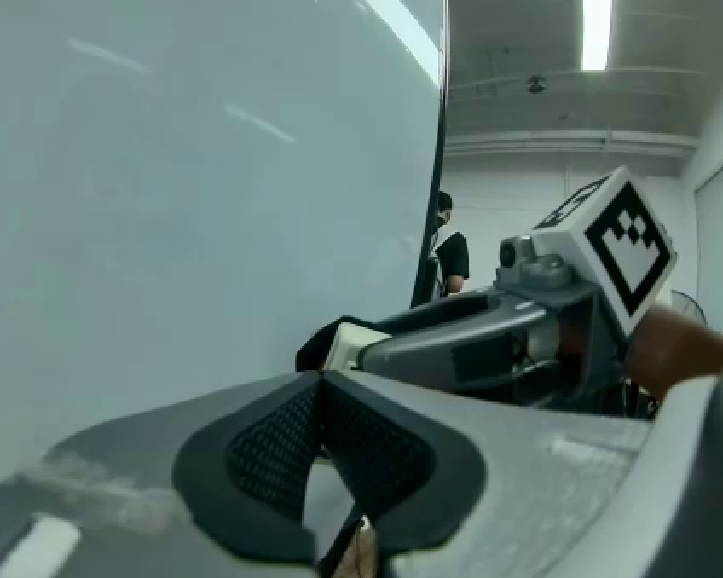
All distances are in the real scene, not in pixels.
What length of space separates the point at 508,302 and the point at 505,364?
44 mm

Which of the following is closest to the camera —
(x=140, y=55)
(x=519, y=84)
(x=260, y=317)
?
(x=140, y=55)

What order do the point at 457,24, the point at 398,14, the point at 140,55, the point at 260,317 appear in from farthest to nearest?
1. the point at 457,24
2. the point at 398,14
3. the point at 260,317
4. the point at 140,55

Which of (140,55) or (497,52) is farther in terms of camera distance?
(497,52)

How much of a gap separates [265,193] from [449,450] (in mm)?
155

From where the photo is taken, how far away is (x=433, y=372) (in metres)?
0.124

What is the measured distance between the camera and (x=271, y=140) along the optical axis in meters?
0.140

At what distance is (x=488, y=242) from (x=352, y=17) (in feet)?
8.043

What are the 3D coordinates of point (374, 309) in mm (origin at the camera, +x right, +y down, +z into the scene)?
(14, 22, 280)

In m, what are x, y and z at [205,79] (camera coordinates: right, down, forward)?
(-0.083, -0.114, 0.094)

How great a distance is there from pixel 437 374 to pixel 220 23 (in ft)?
0.752

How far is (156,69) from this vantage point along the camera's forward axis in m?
0.072

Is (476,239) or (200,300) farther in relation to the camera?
(476,239)

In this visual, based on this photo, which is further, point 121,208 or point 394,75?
point 394,75

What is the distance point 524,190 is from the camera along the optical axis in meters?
2.172

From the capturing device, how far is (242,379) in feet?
0.546

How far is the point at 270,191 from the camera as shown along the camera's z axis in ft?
0.490

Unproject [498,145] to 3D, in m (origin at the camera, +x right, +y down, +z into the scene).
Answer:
(1.424, -1.341, 2.228)

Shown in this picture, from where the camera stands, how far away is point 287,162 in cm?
15.4

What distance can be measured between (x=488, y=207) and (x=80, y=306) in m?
2.735

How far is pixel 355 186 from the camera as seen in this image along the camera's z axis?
8.45 inches

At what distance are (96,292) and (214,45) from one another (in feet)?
0.499

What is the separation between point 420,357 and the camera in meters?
0.124
